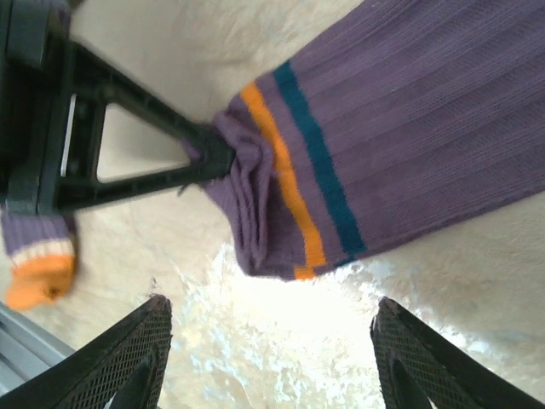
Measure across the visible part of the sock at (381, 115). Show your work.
Real span ≈ 9.9 cm
Endpoints: (344, 17), (427, 233)
Span in the image = √((427 − 344)² + (233 − 17)²) = 231 px
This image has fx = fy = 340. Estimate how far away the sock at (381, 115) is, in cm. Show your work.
Distance = focal length × real span ÷ span in the image = 340 × 9.9 ÷ 231 = 14.6 cm
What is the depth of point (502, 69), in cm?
11.9
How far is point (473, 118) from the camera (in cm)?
12.4
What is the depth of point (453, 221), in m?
0.13
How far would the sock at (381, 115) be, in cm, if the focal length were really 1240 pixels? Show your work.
Distance = focal length × real span ÷ span in the image = 1240 × 9.9 ÷ 231 = 53.1 cm
